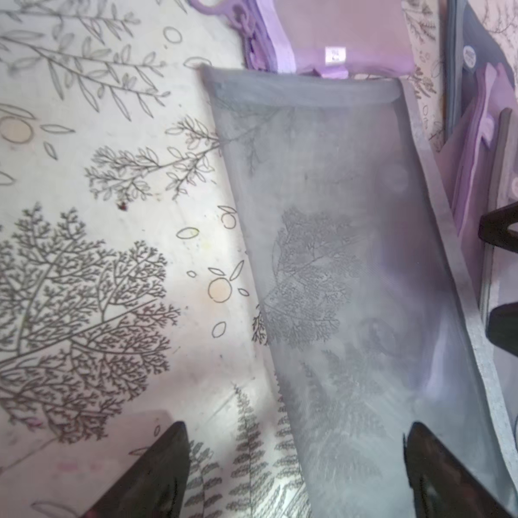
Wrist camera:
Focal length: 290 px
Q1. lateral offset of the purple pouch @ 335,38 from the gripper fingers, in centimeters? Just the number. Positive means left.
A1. -1.7

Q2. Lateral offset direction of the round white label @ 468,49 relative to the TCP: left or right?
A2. right

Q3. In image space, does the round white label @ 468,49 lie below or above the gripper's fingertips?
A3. above

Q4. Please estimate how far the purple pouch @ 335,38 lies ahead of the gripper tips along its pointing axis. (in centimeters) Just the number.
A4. 11.3

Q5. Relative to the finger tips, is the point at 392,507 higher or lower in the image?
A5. lower

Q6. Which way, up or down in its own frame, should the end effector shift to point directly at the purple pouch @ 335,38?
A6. up

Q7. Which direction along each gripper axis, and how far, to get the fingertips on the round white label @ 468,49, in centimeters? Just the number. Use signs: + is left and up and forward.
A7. (-12.8, 12.8, 20.6)

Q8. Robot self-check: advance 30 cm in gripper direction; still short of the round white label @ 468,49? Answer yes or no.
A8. no

